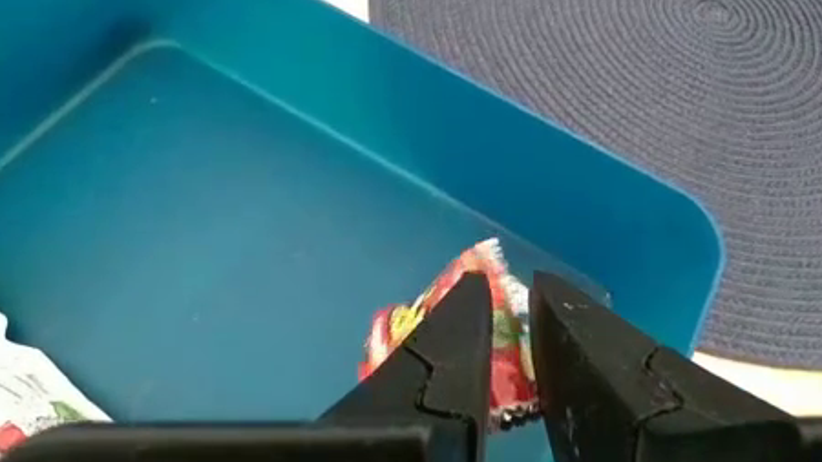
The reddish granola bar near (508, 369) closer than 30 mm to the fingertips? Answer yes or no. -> yes
